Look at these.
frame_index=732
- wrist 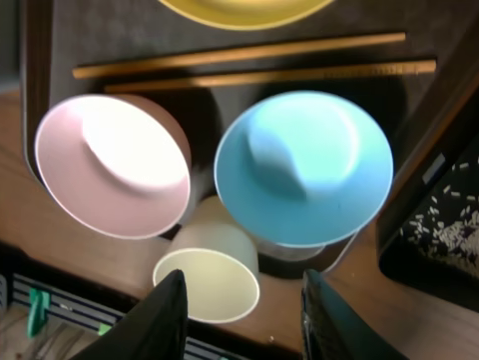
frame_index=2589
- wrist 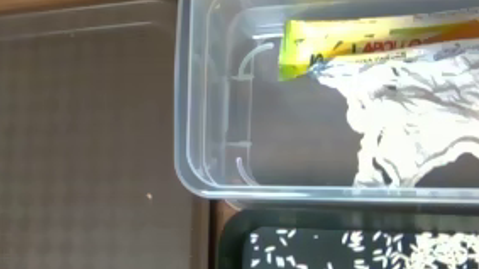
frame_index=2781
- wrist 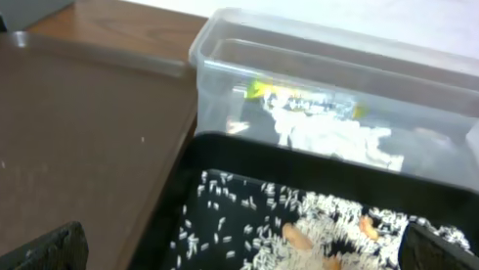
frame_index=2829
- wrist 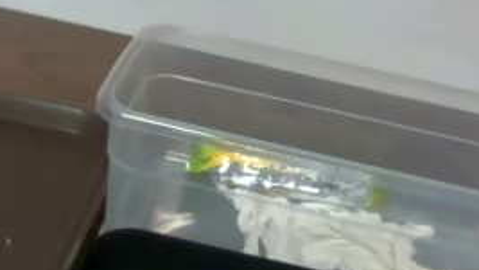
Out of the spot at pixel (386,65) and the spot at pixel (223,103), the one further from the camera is the spot at pixel (386,65).
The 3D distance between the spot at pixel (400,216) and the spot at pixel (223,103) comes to 147 mm.
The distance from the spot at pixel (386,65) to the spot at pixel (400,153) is 198 mm.
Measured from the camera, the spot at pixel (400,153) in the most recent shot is 424 mm away.
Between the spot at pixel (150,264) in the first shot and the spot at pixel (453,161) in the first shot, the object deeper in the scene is the spot at pixel (150,264) in the first shot.
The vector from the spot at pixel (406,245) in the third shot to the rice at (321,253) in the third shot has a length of 168 mm.
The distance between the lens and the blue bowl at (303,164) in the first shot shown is 266 mm.
